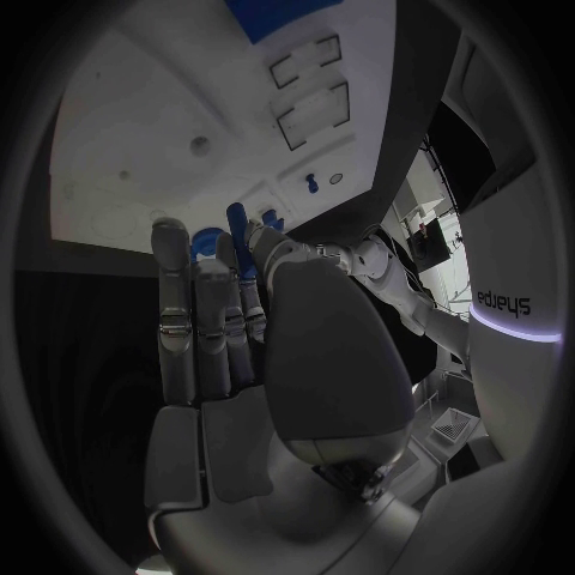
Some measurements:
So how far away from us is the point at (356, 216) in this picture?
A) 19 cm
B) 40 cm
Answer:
B)
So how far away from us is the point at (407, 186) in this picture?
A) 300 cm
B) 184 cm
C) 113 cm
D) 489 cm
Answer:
C)
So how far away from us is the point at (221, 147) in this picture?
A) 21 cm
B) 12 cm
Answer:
B)
